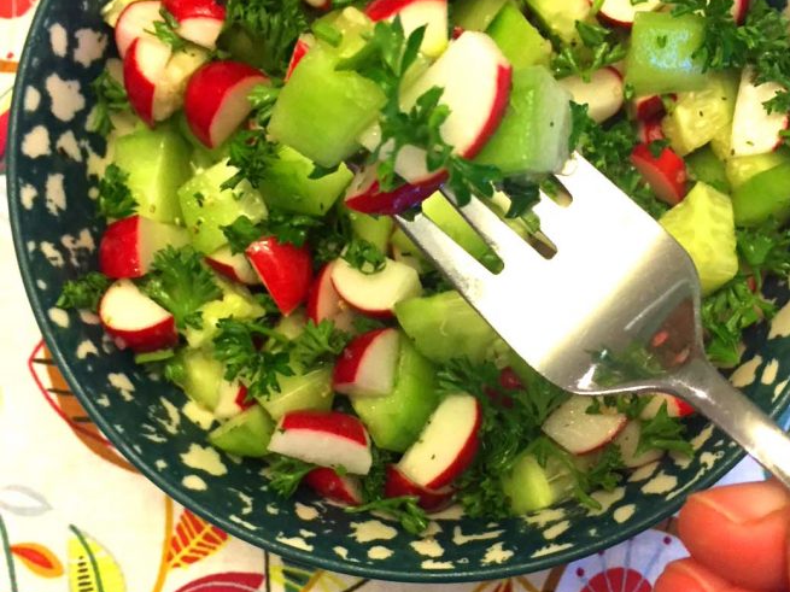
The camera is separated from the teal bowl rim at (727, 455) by 0.29 meters.
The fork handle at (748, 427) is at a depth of 0.28 meters.
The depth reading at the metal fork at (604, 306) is 0.29 meters.
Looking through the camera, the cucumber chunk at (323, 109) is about 0.26 meters away.
